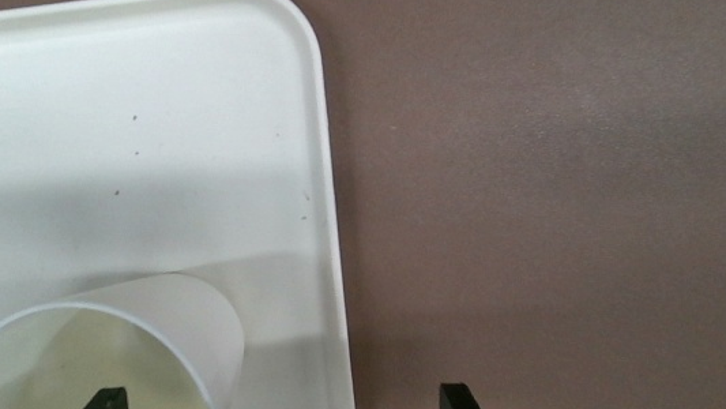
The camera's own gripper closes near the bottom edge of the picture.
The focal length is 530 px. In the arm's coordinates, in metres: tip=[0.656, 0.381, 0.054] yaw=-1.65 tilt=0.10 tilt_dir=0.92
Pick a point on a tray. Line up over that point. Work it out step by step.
Tray: at (85, 145)
Going straight down, the gripper lands at: (303, 339)
Offset right in the image ≈ -0.090 m
Offset up in the image ≈ 0.081 m
Image right, in the arm's axes = (cos(yaw), sin(yaw)) = (cos(-1.65), sin(-1.65)) = (-0.079, -0.997)
Image up, in the arm's axes = (-sin(yaw), cos(yaw)) = (0.997, -0.079)
Move = offset right × image right + offset up × image up = -0.090 × (-0.079, -0.997) + 0.081 × (0.997, -0.079) = (0.088, 0.083) m
Goal = tip + move = (0.656, 0.381) + (0.088, 0.083) = (0.744, 0.464) m
Length of the move = √(0.088² + 0.083²) = 0.121 m
Lined up before moving (within 0.02 m)? 0.121 ≥ 0.02, so no
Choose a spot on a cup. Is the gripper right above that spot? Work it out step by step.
Cup: at (160, 337)
Going straight down, the gripper lands at: (303, 339)
Offset right in the image ≈ -0.030 m
Offset up in the image ≈ 0.026 m
Image right, in the arm's axes = (cos(yaw), sin(yaw)) = (cos(-1.65), sin(-1.65)) = (-0.079, -0.997)
Image up, in the arm's axes = (-sin(yaw), cos(yaw)) = (0.997, -0.079)
Move = offset right × image right + offset up × image up = -0.030 × (-0.079, -0.997) + 0.026 × (0.997, -0.079) = (0.028, 0.028) m
Goal = tip + move = (0.656, 0.381) + (0.028, 0.028) = (0.684, 0.409) m
Length of the move = √(0.028² + 0.028²) = 0.040 m
Lined up (within 0.02 m)? 0.040 ≥ 0.02, so no
